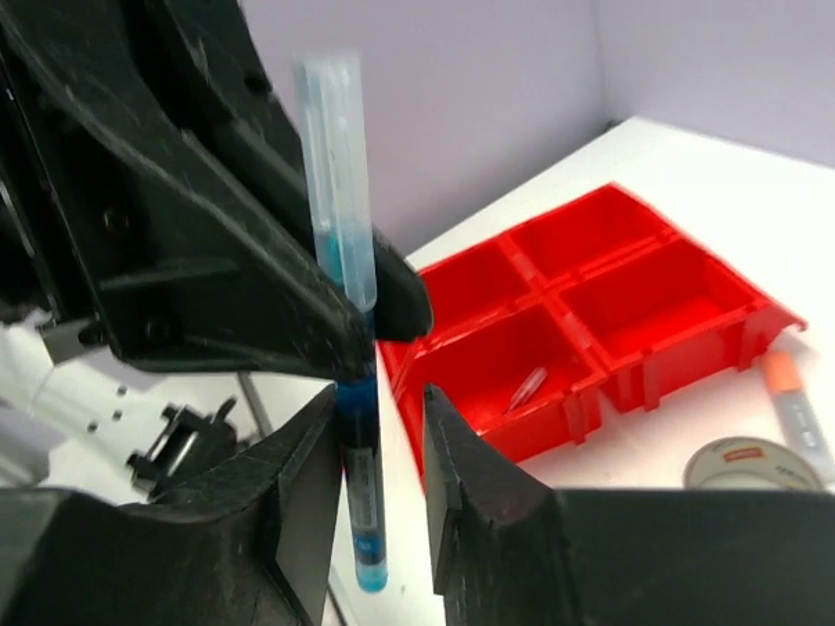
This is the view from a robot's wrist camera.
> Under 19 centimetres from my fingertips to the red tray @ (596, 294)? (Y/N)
N.
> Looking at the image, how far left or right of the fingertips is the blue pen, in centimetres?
Left by 0.7 centimetres.
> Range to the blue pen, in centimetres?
9.3 centimetres.
